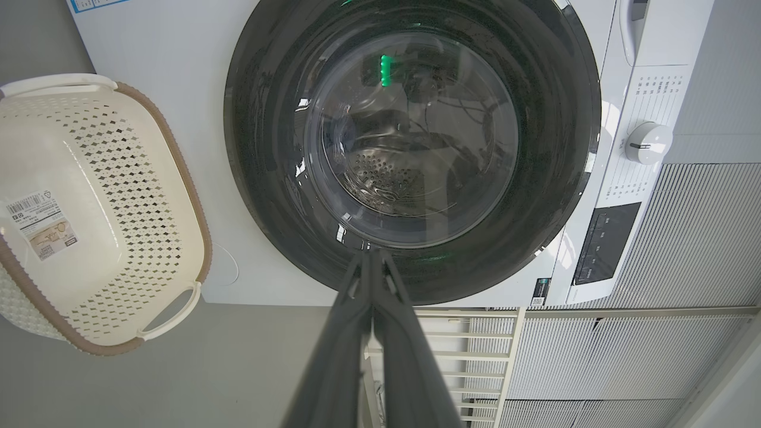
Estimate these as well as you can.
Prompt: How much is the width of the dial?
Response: approx. 50 mm

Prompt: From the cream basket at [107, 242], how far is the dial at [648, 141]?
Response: approx. 726 mm

